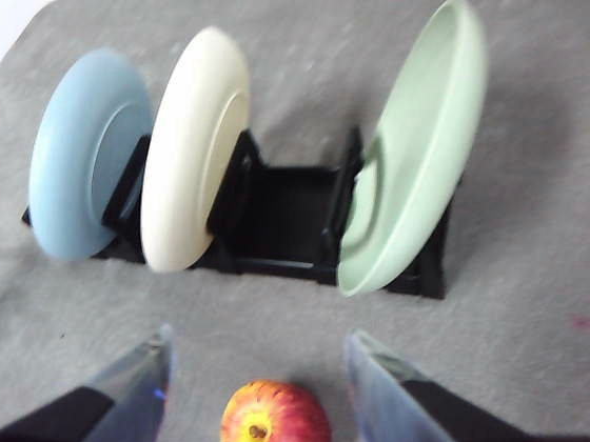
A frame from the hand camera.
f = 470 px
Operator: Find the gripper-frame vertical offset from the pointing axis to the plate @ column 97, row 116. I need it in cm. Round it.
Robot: Move 4 cm up.
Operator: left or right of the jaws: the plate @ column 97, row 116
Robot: Looks like left.
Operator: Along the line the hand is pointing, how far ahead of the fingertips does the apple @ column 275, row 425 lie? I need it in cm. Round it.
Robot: About 12 cm along the axis.
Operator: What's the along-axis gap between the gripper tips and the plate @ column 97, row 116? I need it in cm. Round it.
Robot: About 28 cm, forward only.
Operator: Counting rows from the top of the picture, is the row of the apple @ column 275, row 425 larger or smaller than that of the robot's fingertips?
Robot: The row number is larger for the apple @ column 275, row 425.
